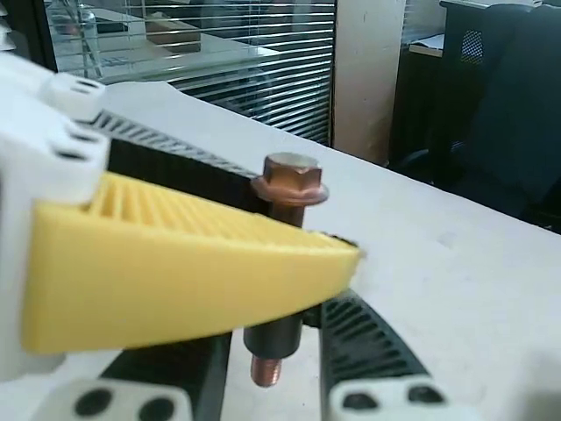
Q: What distance separates pixel <340, 382> from the camera (metres)?
A: 0.081 meters.
Q: distance camera pixel <234, 360>
Report lengths in metres.
A: 0.257 meters.
Q: Range to pixel <399, 403> (metres)?
A: 0.075 meters.
Q: What's the depth to pixel <24, 226> (metres)?
A: 0.063 meters.
Q: need distance pixel <234, 360> to pixel <148, 135>
Report lengths in metres.
A: 0.185 meters.
Q: Of pixel <148, 135> and pixel <389, 303>, which is a longer way from the camera?
A: Pixel <389, 303>.
Q: What's the z-distance of pixel <260, 380> from the camera (metres)?
A: 0.133 meters.
